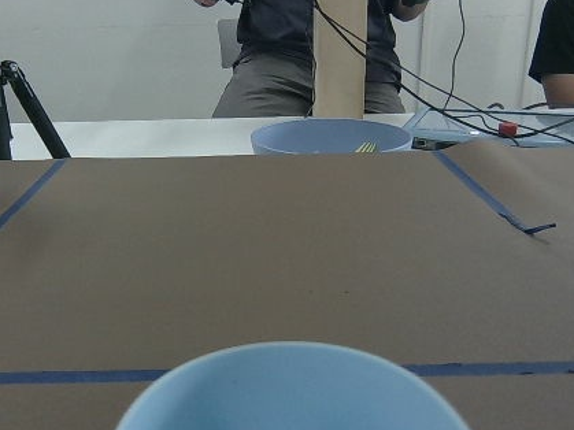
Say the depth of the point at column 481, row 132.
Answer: 106.3 centimeters
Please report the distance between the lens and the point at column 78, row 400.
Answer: 29.0 centimeters
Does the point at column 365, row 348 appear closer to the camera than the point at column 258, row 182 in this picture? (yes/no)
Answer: yes
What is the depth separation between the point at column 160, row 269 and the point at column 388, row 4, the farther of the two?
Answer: 116.6 centimeters
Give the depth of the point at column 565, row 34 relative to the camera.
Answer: 169.2 centimeters
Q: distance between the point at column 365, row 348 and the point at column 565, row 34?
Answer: 160.8 centimeters
